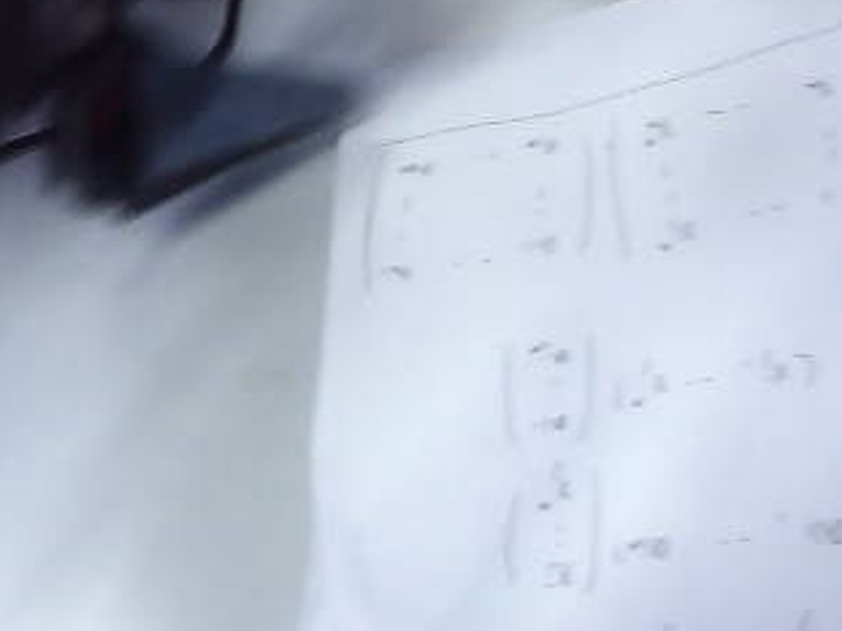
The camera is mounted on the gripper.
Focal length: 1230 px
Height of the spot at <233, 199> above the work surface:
0.0 cm.
